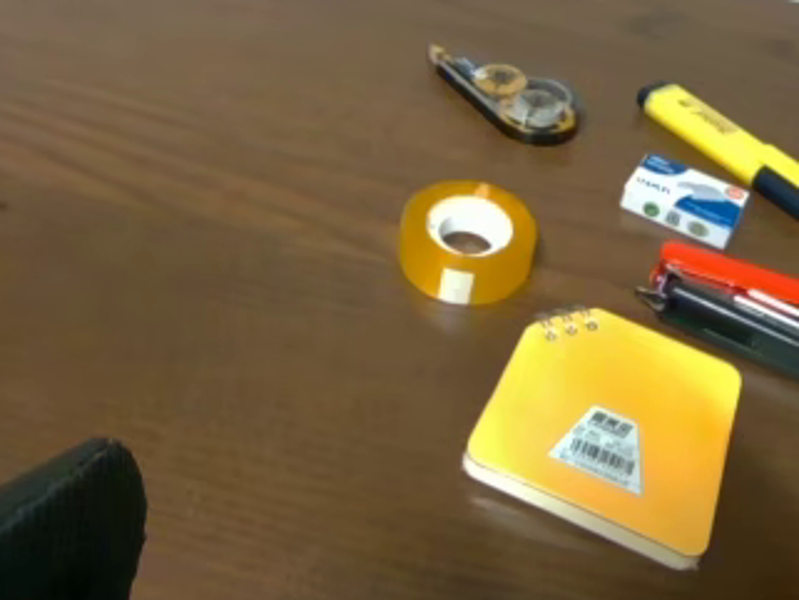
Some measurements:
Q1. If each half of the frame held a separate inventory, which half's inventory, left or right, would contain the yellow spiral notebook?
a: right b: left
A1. a

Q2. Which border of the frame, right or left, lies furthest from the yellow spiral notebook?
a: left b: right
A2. a

